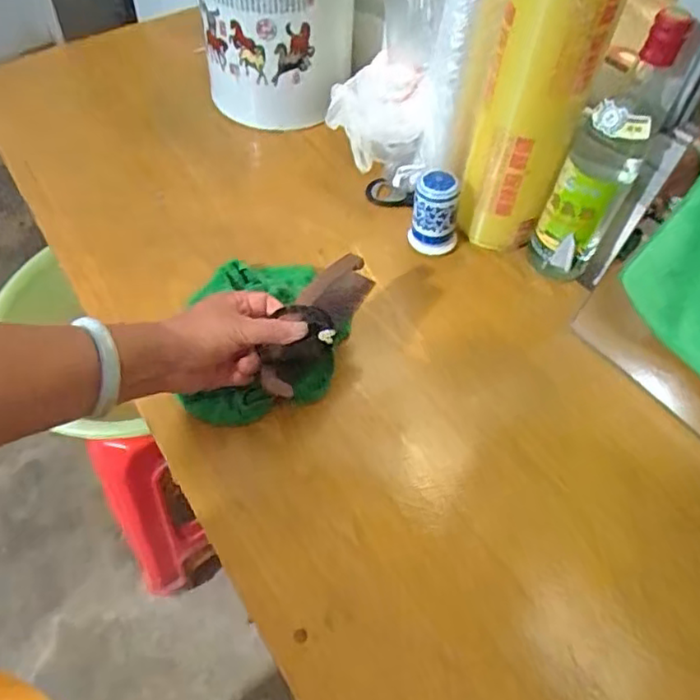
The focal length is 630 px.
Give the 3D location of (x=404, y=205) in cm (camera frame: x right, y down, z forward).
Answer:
(6.0, -16.3, 70.9)

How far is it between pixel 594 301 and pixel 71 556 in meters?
1.148

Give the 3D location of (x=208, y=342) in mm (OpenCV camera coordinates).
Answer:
(-115, -6, 507)

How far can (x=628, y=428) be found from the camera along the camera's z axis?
55.1 cm

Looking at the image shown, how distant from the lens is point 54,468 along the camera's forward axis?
1431mm

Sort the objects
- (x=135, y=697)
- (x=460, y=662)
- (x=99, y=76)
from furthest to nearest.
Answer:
1. (x=135, y=697)
2. (x=99, y=76)
3. (x=460, y=662)

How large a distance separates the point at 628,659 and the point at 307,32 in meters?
0.651

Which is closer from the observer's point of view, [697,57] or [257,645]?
[697,57]

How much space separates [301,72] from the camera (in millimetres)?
709

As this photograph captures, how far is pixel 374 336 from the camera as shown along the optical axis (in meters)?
0.620

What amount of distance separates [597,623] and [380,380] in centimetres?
25.8

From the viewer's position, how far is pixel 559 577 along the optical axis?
0.491 metres

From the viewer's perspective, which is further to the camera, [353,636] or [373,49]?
[373,49]

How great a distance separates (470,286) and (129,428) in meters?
0.437

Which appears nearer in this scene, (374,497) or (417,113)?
(374,497)

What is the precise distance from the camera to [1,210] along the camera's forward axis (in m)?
1.906

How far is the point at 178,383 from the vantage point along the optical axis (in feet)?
1.680

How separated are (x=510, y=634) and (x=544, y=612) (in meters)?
0.031

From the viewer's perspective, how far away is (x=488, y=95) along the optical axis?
57.9 cm

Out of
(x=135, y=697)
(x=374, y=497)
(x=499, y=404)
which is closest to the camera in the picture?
(x=374, y=497)

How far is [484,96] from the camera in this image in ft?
1.922

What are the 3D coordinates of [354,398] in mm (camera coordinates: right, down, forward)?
(4, 44, 582)

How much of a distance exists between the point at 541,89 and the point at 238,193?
34.8 cm
